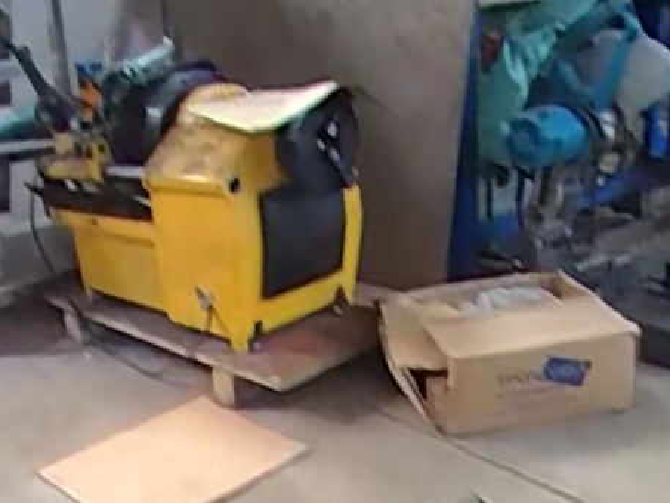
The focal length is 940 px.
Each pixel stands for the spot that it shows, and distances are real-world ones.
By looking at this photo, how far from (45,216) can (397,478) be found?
99.2 centimetres

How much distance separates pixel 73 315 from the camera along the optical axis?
1.920 metres

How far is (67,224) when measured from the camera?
6.181 ft

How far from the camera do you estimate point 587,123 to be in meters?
1.872

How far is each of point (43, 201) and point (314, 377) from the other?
2.276ft

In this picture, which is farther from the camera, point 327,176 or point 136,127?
point 136,127

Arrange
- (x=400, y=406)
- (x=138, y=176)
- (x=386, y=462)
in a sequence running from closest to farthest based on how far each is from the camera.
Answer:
(x=386, y=462), (x=400, y=406), (x=138, y=176)

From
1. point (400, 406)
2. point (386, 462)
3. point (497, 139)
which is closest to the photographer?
point (386, 462)

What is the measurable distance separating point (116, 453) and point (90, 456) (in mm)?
38

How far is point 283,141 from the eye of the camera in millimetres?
1548

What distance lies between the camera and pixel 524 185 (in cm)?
193.4

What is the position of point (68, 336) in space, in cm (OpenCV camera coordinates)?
(-54.8, 17.5, 193.0)

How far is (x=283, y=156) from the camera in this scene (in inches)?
59.97

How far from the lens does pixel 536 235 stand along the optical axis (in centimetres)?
201.4

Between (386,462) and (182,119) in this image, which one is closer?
(386,462)

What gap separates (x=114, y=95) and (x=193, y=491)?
2.775 ft

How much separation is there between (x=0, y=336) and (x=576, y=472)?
1.277 metres

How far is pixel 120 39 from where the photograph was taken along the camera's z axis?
94.56 inches

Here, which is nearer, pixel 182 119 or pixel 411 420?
pixel 411 420

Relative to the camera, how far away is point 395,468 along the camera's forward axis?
1325 mm

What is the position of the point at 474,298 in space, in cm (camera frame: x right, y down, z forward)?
(23.9, 8.0, 162.1)

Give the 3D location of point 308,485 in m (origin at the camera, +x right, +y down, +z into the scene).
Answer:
(-0.037, 0.325, 1.305)

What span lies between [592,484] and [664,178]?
4.755 ft
